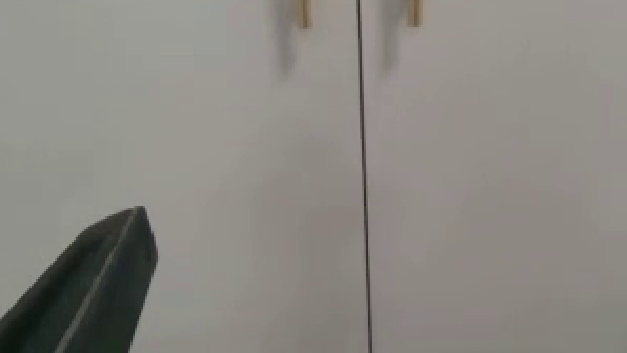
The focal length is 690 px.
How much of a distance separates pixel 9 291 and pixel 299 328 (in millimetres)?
300

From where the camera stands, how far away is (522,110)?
22.88 inches

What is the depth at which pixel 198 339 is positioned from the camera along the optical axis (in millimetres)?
740

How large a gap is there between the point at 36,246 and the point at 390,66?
0.382 m

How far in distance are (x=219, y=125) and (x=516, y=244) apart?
0.304 metres

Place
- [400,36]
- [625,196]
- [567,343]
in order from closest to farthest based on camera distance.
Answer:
[400,36]
[625,196]
[567,343]

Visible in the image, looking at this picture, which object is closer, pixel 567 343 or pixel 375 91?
pixel 375 91

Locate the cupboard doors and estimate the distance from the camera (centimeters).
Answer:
(531,125), 58.8 centimeters

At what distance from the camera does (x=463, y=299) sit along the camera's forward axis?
697mm

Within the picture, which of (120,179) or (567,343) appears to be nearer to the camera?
(120,179)

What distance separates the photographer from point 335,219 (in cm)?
64.9

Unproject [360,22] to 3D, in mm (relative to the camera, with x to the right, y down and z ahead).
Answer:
(38, -118, 549)

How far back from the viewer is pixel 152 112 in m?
0.598

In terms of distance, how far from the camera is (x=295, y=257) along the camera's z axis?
2.218ft

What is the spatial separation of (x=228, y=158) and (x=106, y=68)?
0.404 ft

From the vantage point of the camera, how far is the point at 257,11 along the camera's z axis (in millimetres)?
549

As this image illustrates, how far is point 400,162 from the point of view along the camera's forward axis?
61.4 cm

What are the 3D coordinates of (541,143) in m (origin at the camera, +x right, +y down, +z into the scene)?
(0.201, -0.028, 0.597)
